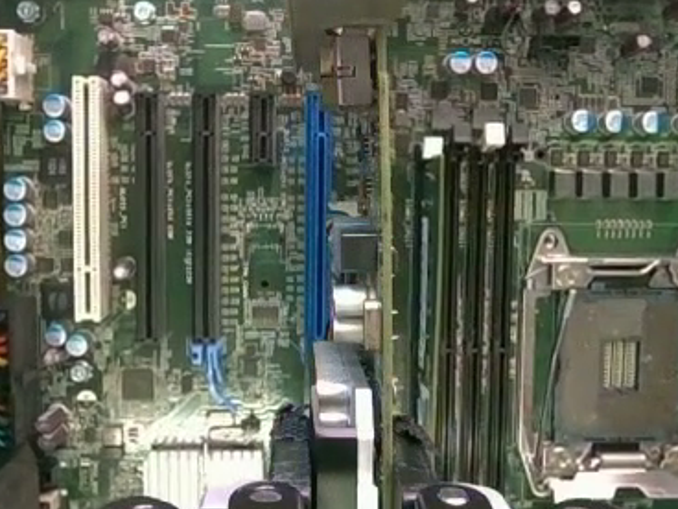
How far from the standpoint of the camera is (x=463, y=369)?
0.278 metres

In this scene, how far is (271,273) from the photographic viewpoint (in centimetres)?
27.0

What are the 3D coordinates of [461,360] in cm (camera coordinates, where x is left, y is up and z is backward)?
(-4.6, -4.0, -27.8)

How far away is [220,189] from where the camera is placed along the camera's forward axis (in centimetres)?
26.5

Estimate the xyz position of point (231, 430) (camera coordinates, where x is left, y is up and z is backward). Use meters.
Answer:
(0.041, -0.066, -0.274)

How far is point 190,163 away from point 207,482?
119 millimetres

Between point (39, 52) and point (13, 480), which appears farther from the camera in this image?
point (39, 52)

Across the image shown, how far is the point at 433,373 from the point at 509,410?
0.109 feet

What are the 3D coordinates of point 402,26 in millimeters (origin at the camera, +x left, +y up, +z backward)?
(-23, 84, -263)

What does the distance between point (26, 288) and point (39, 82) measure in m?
0.075

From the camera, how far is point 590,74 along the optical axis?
0.270 metres

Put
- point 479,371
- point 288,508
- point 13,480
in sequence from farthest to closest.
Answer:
point 479,371 > point 13,480 > point 288,508

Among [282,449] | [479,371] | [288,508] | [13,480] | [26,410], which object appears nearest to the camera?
[288,508]

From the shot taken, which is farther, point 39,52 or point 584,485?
point 584,485

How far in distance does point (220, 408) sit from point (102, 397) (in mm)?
44

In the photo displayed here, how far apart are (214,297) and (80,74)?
0.310ft

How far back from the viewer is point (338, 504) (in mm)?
132

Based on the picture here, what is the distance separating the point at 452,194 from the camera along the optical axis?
266mm

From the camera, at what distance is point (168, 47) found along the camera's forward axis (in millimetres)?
258

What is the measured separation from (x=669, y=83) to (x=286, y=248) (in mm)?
156

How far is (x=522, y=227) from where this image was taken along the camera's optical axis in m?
0.274

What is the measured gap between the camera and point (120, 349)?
0.880 feet

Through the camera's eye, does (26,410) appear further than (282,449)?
Yes
